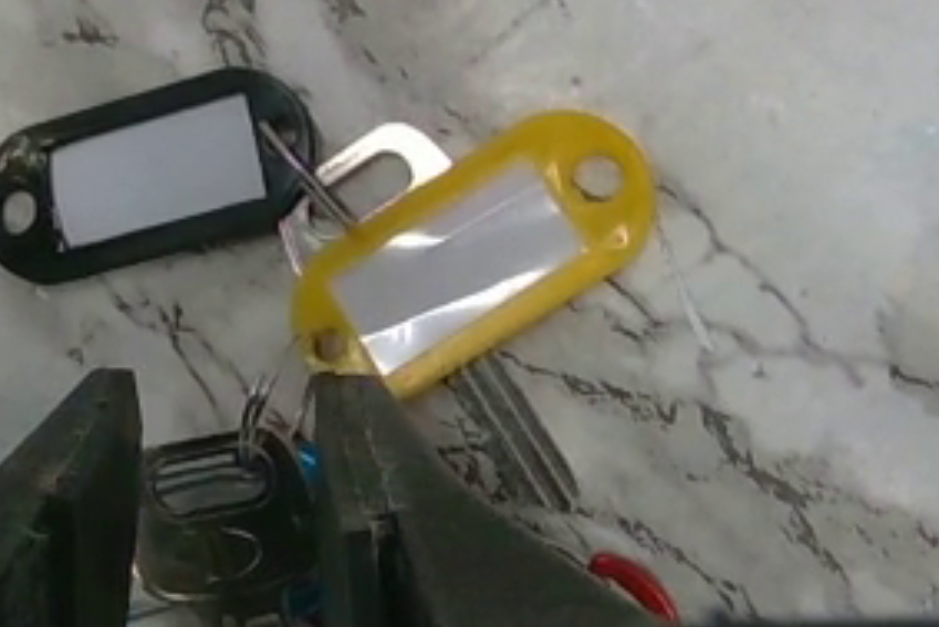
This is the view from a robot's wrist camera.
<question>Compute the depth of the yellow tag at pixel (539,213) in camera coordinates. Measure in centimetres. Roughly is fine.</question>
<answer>Looks like 16 cm.</answer>
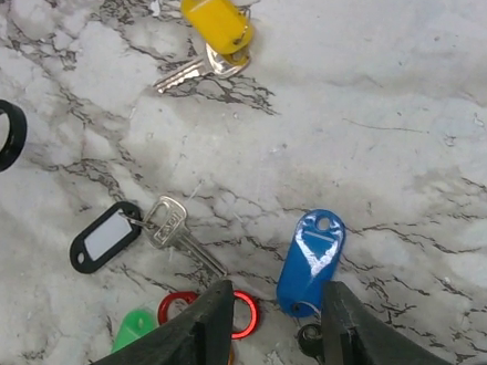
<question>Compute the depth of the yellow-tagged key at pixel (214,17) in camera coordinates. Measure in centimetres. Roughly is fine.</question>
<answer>Looks like 21 cm.</answer>
